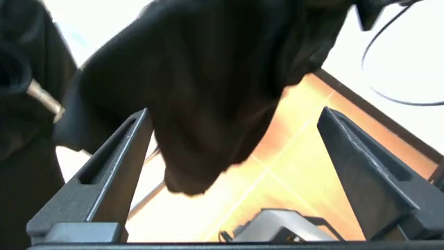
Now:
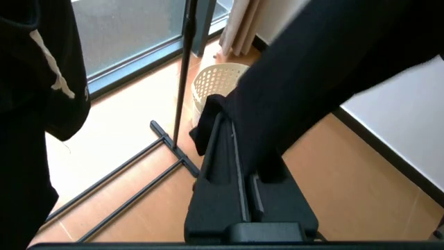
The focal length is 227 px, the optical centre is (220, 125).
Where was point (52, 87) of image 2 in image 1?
[55, 117]
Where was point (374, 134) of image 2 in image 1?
[390, 115]
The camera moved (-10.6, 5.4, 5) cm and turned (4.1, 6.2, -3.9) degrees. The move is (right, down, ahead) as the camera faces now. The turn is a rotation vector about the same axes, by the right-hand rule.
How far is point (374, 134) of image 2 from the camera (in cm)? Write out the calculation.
Same point in image 1: (390, 115)
Lens distortion: small
Corrected for the turn = (390, 115) rotated by (-4.1, -6.2, 3.9) degrees = (354, 141)
Parallax in x = 354 - 374 = -20 px
Pixels from centre = 354 - 220 = 134 px
Depth = (focal length * move right - pixels from centre * move ahead) / parallax = (227 * (-10.6) - 134 * 5) / (-20) = (-2406.2 - 670) / (-20) = -3076.2 / (-20) = 153.8 cm
